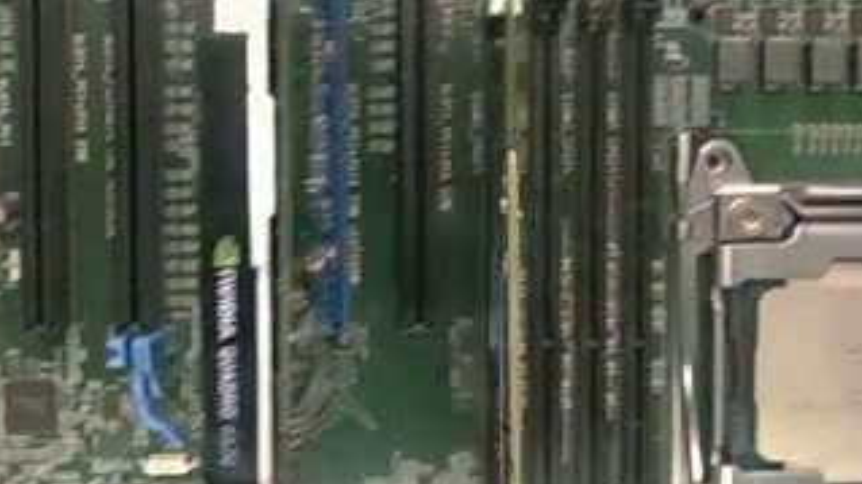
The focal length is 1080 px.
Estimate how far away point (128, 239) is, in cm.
23.5
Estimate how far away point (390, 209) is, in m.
0.238
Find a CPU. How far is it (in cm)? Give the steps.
Position in the image: (844, 374)
Edges: (853, 266), (853, 482)
Span in the image = 482 - 266 = 216 px
Real span ≈ 4.8 cm
Distance = focal length · real span / span in the image = 1080 · 4.8 / 216 = 24.0 cm
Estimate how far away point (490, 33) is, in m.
0.237
